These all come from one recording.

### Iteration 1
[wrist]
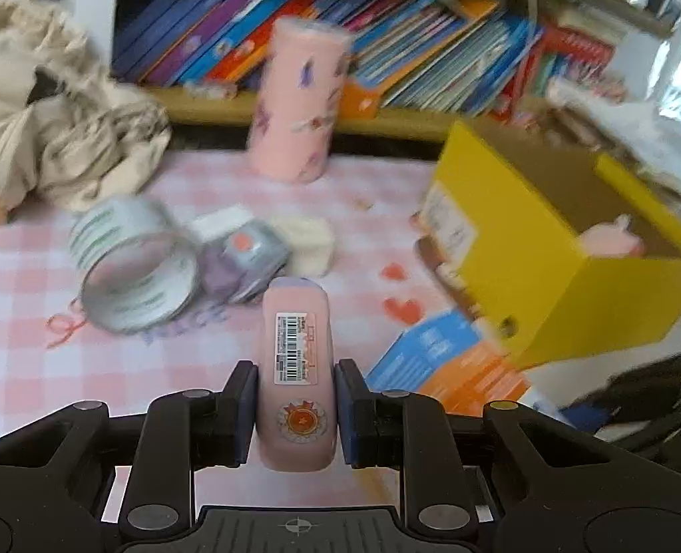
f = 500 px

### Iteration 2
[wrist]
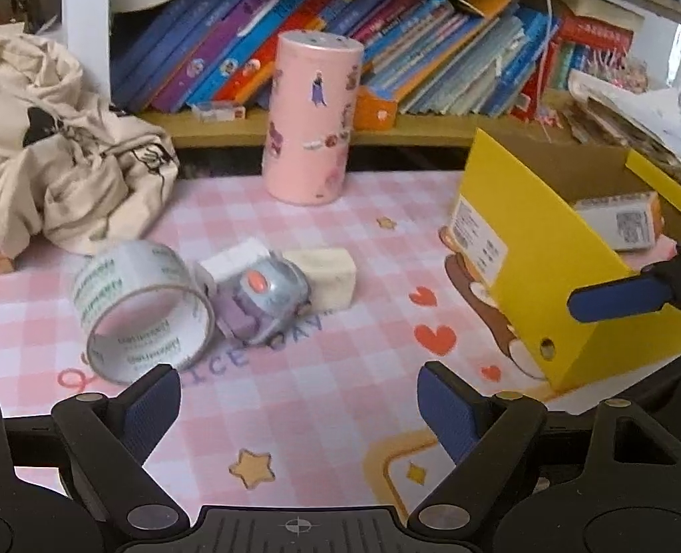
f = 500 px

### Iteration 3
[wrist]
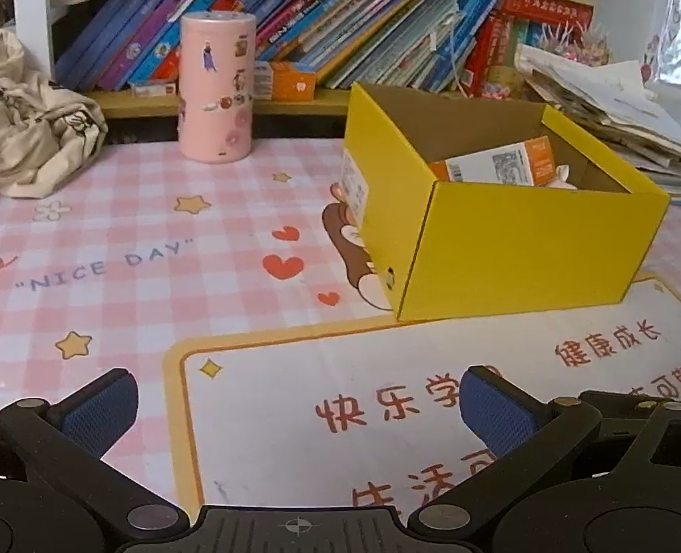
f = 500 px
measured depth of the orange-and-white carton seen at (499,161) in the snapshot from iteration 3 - 41.8 centimetres.
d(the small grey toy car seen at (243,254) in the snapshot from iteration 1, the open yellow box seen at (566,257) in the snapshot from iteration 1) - 23.3 centimetres.
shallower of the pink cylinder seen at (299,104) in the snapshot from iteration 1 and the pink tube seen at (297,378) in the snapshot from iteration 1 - The pink tube.
